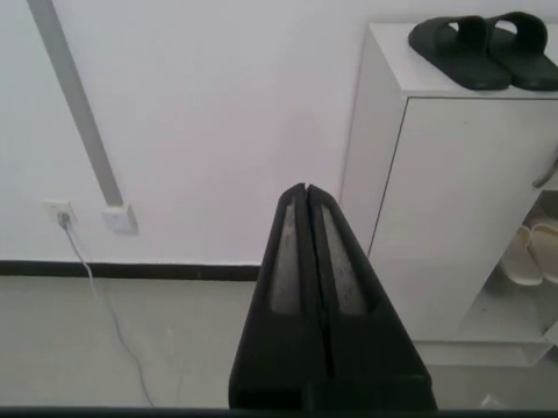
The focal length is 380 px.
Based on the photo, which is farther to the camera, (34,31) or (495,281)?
(495,281)

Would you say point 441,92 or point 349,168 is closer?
point 441,92

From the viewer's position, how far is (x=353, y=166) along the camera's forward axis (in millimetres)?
839

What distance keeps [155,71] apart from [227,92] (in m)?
0.16

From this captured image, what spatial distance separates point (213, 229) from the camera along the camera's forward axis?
1.10 metres

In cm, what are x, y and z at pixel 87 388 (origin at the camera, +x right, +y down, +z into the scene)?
(-51.9, 48.7, 100.2)

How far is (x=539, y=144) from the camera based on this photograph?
1.873 feet

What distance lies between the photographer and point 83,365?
104.0 centimetres

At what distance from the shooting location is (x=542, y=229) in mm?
908

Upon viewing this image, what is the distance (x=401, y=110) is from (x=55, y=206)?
0.94 m

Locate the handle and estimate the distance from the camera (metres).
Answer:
[553, 160], 0.594 metres

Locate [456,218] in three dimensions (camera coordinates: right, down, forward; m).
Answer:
(0.317, 0.018, 0.675)

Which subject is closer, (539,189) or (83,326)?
(539,189)

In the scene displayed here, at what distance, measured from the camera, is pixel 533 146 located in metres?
0.57

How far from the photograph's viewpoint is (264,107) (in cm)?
85.3

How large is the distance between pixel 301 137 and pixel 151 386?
2.539 ft

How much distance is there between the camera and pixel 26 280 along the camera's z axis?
1205mm

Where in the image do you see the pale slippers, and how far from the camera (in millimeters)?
[538, 253], 874 millimeters

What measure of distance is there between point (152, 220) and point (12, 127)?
40.1 cm
